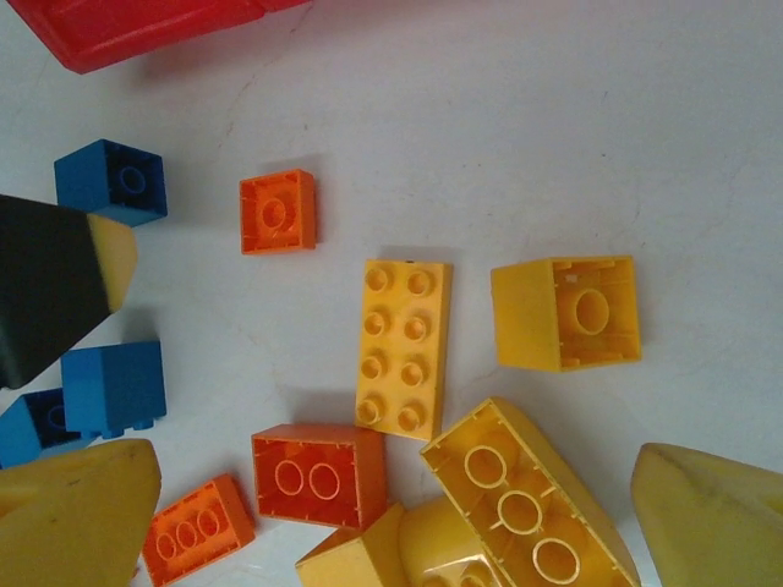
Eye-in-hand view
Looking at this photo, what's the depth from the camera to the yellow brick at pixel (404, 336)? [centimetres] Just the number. 16.9
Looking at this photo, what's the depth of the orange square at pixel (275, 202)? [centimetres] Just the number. 19.7
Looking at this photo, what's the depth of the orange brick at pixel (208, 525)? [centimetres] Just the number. 21.6
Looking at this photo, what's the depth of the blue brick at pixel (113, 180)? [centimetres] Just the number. 21.9
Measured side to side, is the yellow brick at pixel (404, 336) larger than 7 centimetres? no
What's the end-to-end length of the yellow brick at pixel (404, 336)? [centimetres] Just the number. 6.2
